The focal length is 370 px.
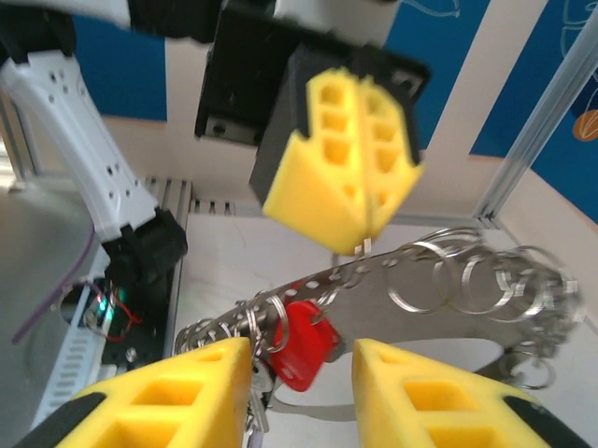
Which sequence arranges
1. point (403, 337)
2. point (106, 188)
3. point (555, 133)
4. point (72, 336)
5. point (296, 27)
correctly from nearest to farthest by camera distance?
point (403, 337)
point (296, 27)
point (106, 188)
point (72, 336)
point (555, 133)

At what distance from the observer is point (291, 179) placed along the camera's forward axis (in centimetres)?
11.4

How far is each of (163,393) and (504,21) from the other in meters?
0.800

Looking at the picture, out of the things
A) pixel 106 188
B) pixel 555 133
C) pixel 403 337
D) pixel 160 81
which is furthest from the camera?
pixel 555 133

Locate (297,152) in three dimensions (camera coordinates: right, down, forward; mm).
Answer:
(0, -21, 110)

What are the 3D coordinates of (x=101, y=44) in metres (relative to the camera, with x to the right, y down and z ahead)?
(-0.309, -0.284, 0.574)

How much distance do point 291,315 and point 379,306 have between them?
0.028m

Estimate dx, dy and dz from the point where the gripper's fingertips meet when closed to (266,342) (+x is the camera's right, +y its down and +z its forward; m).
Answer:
(-0.011, 0.005, 0.026)

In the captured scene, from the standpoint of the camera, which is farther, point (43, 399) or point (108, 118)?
point (108, 118)

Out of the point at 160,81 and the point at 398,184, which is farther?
the point at 160,81

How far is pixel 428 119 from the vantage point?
0.753 metres

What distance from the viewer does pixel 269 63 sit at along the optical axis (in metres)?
0.146

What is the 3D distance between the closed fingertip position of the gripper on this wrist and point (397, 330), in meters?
0.039

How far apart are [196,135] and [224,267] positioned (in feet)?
1.450

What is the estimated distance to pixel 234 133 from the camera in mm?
172

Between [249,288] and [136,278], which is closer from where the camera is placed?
[136,278]

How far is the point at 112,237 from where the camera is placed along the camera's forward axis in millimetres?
402

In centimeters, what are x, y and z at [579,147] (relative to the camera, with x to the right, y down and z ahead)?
(56.0, -15.1, 72.1)

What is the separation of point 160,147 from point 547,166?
2.664 ft

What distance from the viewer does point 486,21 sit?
64.2cm

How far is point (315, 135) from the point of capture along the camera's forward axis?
0.372 feet

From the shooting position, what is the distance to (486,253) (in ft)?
0.367

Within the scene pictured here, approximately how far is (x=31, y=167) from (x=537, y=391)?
0.916 m

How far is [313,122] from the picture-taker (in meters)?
0.116

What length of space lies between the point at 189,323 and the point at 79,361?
134 mm

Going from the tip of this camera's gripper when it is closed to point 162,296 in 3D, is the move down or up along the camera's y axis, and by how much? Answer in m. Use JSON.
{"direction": "down", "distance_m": 0.065}

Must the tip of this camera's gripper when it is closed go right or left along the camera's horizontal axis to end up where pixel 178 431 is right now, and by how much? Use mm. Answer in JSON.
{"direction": "left", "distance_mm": 20}
